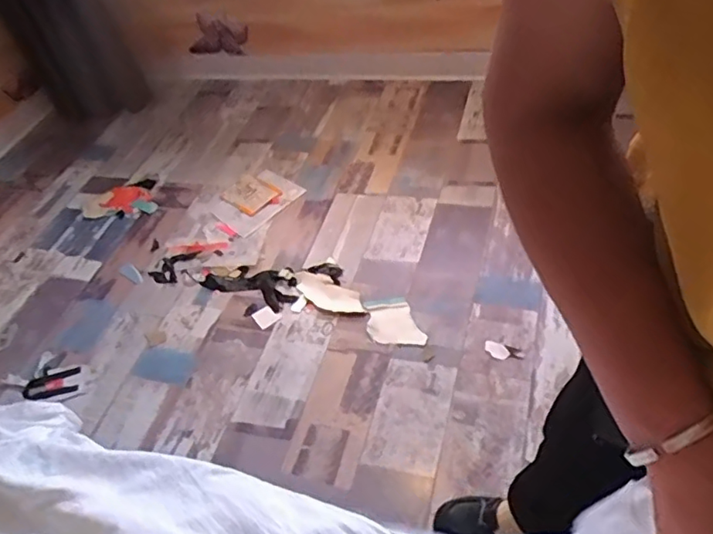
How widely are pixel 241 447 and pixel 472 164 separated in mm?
1128

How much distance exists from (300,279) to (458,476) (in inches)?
28.15

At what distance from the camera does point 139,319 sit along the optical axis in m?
1.644

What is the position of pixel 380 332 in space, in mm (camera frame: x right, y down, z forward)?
(62, 171, 1523)

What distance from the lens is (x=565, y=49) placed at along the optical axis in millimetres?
321

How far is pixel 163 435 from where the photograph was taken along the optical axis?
138.8cm

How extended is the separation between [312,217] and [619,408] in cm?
159.3

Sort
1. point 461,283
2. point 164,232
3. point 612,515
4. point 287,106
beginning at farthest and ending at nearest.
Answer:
point 287,106 → point 164,232 → point 461,283 → point 612,515

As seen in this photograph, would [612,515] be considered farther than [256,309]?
No

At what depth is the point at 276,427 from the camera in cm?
138.5

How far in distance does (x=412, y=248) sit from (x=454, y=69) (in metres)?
0.844

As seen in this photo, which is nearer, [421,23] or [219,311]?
[219,311]

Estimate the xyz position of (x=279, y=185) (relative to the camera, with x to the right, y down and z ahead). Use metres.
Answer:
(-0.269, -0.283, 2.029)

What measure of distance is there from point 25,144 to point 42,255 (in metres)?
0.550

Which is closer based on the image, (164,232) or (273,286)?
(273,286)

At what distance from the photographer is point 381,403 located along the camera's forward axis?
54.45 inches

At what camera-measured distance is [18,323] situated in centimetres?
166.9

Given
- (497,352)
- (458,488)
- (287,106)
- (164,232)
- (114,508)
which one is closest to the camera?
(114,508)

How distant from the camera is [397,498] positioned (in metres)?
1.224

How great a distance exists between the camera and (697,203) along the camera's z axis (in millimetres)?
261

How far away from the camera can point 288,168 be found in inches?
82.31

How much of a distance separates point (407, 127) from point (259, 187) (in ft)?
1.898

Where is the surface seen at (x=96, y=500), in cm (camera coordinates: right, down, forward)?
(-32.5, 29.2, 72.5)
